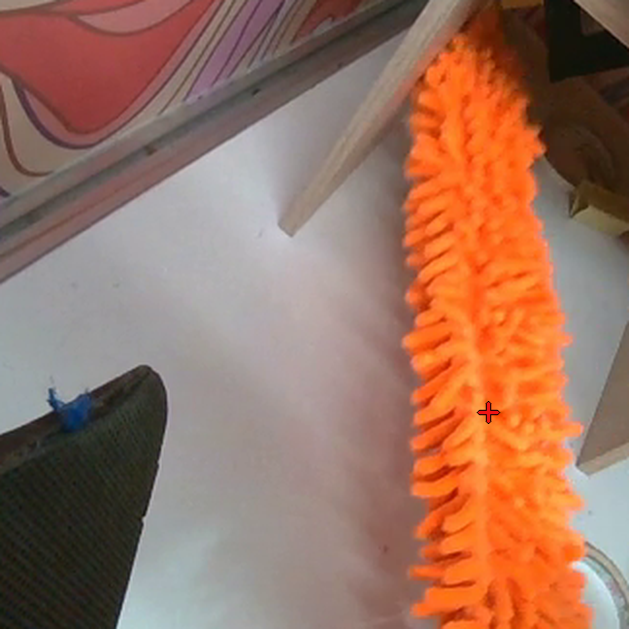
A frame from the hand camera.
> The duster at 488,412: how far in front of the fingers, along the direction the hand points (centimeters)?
approximately 10.1 cm
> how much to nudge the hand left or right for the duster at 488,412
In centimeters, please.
right 3.8 cm
